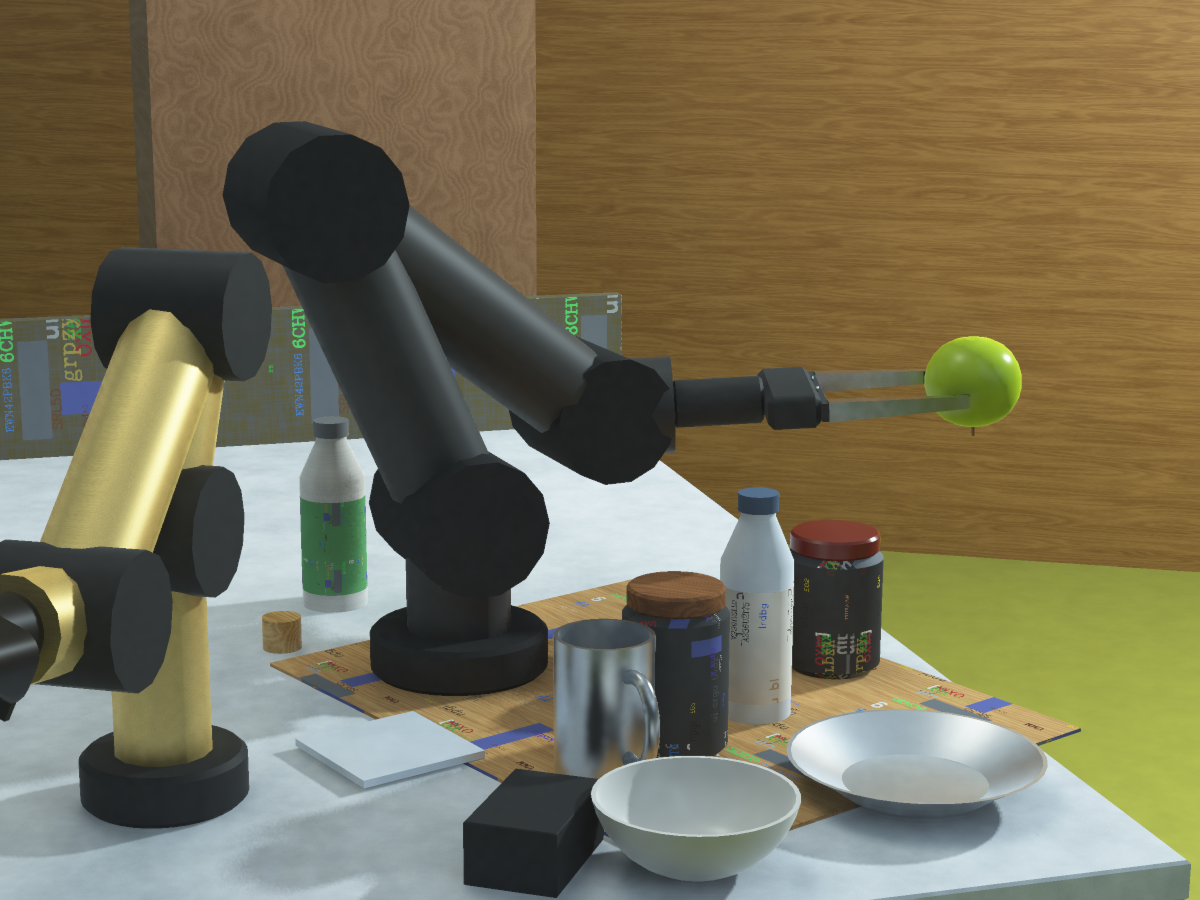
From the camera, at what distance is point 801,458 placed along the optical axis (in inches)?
172.83

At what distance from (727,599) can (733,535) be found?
47 mm

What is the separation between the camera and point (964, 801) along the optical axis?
4.624 feet

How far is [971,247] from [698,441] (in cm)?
67.0

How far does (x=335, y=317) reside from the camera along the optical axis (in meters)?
1.597

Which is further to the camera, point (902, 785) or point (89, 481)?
point (902, 785)

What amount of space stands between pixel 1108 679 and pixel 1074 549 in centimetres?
68.6

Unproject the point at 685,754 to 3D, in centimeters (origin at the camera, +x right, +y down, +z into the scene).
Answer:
(5.9, 21.2, 152.6)

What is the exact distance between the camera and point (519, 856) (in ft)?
4.361

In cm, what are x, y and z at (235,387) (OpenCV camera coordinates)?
(-40.8, -7.0, 246.0)

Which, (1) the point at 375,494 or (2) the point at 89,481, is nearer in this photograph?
(2) the point at 89,481

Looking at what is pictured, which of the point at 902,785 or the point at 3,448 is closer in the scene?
the point at 902,785

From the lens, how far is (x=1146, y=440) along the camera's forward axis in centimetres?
422.4

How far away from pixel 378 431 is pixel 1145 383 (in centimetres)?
283.5

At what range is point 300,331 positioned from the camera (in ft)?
8.090

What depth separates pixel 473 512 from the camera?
164.4cm

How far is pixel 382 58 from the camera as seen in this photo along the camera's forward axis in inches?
109.66
